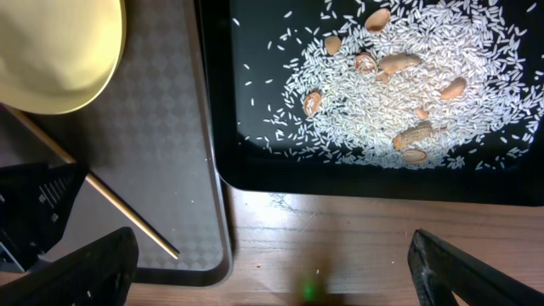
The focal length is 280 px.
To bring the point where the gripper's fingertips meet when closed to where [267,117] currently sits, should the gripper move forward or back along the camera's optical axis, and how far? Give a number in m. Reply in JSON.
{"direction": "forward", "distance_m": 0.151}

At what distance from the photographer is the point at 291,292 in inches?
13.29

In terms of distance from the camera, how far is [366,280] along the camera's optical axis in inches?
12.38

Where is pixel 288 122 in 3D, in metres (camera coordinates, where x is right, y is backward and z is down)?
(0.017, -0.245, -0.026)

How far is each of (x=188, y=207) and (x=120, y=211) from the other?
83 mm

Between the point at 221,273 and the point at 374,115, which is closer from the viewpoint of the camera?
the point at 374,115

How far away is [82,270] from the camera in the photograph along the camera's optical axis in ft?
0.24

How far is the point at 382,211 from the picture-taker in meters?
0.28

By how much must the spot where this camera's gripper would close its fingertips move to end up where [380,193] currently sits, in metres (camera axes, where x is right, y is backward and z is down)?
(0.093, -0.135, 0.000)

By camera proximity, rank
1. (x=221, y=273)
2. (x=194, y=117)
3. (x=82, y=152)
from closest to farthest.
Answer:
1. (x=194, y=117)
2. (x=82, y=152)
3. (x=221, y=273)

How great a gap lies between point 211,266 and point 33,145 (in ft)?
0.77

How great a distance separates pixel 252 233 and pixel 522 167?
0.26 metres

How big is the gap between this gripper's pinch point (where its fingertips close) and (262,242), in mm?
226

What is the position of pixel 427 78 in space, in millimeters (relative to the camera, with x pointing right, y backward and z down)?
(123, -212, -57)

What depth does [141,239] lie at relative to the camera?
0.33 meters

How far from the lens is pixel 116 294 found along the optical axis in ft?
0.29

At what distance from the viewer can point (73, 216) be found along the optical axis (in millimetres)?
325

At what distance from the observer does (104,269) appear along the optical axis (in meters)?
0.08

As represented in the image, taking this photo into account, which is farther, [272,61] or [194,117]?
[194,117]

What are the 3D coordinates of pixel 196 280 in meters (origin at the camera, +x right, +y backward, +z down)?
(-0.089, -0.337, 0.158)

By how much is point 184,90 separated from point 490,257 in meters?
0.35

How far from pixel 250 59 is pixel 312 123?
0.07 m

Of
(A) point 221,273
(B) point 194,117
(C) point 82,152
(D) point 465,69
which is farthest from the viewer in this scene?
(A) point 221,273

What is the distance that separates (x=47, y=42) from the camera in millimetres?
239

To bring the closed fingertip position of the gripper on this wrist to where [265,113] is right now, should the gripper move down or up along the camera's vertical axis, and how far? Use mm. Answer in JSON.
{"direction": "up", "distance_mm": 69}

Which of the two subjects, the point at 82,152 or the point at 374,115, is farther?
the point at 82,152

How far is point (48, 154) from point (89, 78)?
0.11 metres
